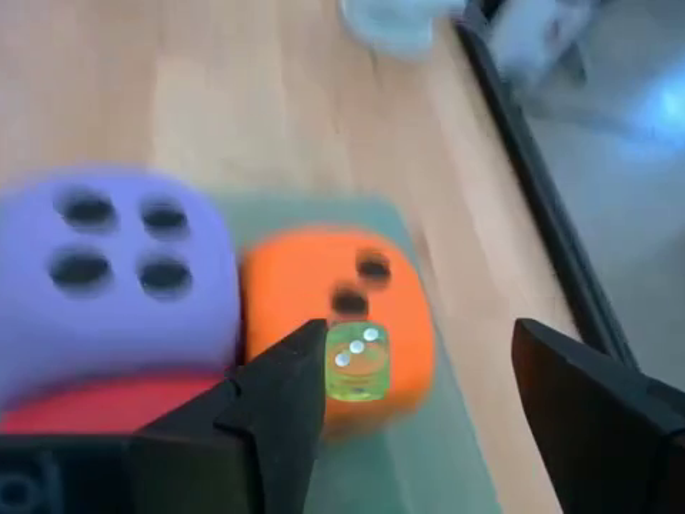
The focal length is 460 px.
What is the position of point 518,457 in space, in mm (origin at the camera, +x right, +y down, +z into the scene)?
(105, 119, 264)

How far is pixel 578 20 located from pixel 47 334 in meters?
2.385

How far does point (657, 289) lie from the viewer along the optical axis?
1708 mm

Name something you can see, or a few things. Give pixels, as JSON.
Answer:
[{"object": "tiny green die", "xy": [357, 363]}]

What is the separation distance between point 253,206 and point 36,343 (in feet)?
0.571

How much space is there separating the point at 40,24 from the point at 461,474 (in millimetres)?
397

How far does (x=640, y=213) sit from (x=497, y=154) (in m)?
1.931

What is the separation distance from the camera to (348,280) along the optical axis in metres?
0.193

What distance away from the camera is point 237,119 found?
13.38 inches

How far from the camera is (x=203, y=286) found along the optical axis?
6.58 inches

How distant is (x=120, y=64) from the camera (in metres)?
0.332

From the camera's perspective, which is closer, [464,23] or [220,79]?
[220,79]

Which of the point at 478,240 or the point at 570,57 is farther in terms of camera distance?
the point at 570,57

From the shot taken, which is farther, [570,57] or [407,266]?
[570,57]

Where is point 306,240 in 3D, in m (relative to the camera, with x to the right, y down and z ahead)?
(-0.015, -0.007, 0.197)

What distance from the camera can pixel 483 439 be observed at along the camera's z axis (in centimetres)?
26.4

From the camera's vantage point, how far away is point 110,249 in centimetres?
16.2

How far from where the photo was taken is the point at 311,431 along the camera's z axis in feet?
0.292
